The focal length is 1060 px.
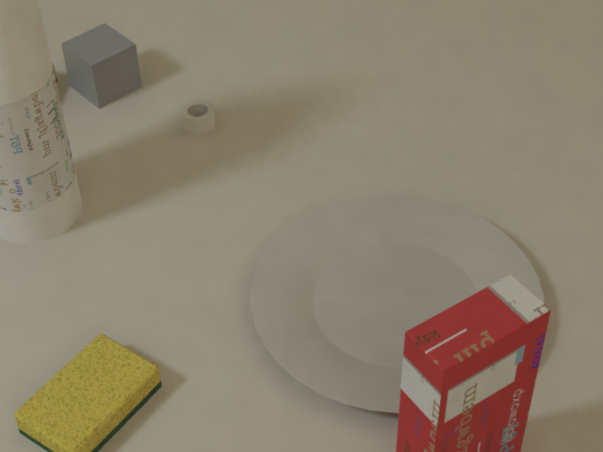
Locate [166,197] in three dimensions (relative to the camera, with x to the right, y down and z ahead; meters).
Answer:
(-0.127, -0.027, 0.997)

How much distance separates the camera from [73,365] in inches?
32.40

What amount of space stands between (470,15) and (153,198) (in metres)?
0.449

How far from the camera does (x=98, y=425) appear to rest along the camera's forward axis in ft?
2.569

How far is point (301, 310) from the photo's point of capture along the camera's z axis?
2.897 feet

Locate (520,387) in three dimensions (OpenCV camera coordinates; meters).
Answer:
(0.145, 0.107, 0.704)

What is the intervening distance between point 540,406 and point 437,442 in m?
0.168

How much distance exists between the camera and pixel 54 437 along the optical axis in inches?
30.54

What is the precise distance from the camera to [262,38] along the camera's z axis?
1184 millimetres

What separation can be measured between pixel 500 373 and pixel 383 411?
148mm

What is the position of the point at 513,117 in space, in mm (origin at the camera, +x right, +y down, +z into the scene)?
(214, -110, 1075)

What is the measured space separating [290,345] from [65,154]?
0.265 metres

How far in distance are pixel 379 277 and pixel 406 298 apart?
3.3 cm

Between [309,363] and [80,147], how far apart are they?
0.363m

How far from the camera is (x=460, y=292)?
2.948 ft

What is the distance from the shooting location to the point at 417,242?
3.086 feet

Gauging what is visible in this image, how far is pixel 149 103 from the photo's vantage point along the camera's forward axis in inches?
43.38

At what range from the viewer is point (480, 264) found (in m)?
0.915
